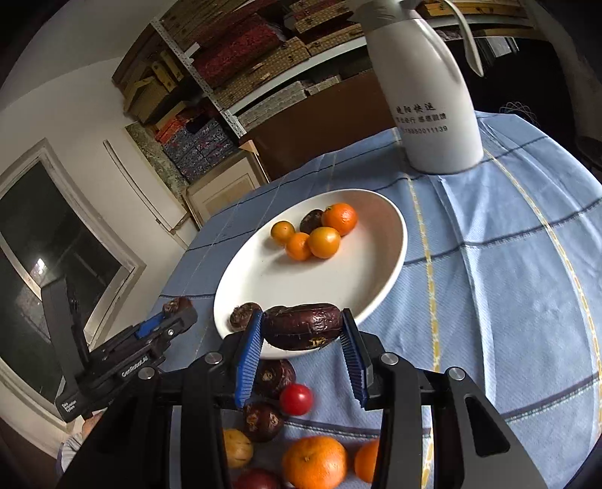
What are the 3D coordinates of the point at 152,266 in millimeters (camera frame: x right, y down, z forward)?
(-926, 63, 1213)

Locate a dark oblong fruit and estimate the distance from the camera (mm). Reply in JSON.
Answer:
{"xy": [302, 324], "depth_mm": 105}

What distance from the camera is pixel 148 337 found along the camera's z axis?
0.151 meters

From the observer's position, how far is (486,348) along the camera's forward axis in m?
0.124

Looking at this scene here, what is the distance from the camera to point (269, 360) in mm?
204

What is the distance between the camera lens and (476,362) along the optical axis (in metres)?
0.123

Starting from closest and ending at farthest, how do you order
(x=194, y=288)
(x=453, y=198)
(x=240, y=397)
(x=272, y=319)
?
1. (x=240, y=397)
2. (x=272, y=319)
3. (x=453, y=198)
4. (x=194, y=288)

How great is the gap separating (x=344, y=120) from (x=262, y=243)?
899 mm

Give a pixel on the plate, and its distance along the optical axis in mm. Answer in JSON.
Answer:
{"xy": [375, 270], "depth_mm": 230}

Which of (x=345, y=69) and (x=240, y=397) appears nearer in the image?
(x=240, y=397)

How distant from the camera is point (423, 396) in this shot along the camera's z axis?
0.202 feet

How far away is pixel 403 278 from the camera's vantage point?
21.6 cm

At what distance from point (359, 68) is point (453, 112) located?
951mm

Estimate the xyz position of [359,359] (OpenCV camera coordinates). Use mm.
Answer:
(21, 38, 78)

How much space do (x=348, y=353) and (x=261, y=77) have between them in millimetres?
1214

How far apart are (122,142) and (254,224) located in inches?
53.74

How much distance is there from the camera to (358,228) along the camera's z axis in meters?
0.290

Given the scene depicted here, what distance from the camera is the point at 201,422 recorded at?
4.5 centimetres

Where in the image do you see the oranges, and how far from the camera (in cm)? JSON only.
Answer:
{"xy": [324, 240], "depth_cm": 26.7}

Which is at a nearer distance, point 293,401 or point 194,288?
point 293,401
